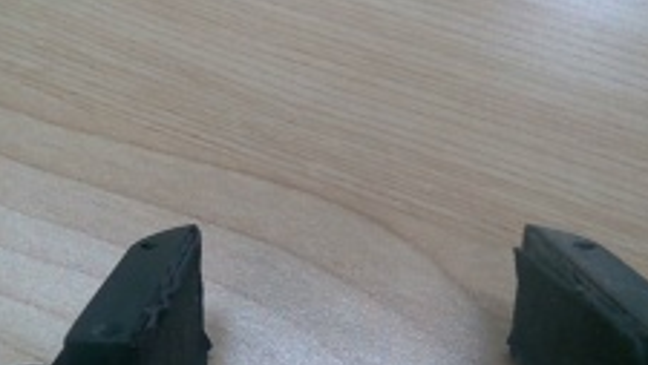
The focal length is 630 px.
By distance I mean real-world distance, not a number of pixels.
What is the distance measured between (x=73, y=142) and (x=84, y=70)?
0.069 ft

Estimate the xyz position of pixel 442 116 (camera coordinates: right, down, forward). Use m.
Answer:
(0.026, -0.014, 0.139)

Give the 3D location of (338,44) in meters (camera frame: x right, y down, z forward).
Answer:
(0.003, -0.032, 0.152)

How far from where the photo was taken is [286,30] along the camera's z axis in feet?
0.51

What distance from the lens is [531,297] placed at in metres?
0.09

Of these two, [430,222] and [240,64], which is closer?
[430,222]

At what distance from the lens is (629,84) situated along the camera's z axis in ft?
0.48

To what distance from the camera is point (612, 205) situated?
0.416 ft

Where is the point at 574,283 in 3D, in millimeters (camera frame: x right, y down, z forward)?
(31, 13, 79)

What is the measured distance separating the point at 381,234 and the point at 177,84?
2.33 inches

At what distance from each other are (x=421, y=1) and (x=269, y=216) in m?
0.07

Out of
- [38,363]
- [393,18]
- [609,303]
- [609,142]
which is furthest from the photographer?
[393,18]

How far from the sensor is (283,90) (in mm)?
143

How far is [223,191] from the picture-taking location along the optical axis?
12.7 centimetres

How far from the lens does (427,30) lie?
0.15m

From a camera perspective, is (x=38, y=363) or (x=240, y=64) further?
(x=240, y=64)

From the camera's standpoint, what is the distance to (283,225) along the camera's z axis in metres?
0.12

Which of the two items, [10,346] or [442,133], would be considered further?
[442,133]

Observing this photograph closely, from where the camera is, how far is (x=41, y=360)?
10.6cm

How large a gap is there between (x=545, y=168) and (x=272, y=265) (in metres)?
0.06

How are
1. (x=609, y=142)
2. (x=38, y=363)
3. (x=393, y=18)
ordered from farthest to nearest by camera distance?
(x=393, y=18), (x=609, y=142), (x=38, y=363)

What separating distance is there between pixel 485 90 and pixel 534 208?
0.105 feet

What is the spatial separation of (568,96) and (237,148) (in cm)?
7.5
